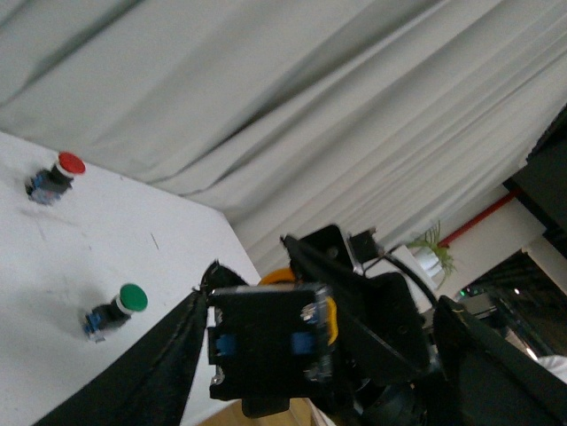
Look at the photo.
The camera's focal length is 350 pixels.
the red button measured length: 0.084 metres
measured depth of the red button: 0.467 metres
